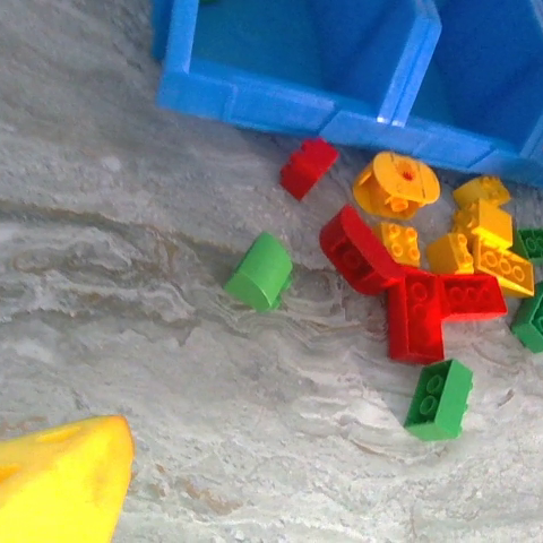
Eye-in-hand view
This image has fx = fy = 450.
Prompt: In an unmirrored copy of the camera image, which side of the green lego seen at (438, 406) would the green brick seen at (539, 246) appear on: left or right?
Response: right

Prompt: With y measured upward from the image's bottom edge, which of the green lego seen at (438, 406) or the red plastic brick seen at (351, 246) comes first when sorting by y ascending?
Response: the green lego

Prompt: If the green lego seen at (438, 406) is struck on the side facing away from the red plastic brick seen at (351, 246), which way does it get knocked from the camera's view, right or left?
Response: left

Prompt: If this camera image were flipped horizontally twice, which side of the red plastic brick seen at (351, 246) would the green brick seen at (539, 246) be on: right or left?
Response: right

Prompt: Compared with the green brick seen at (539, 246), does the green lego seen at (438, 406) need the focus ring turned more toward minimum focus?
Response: yes

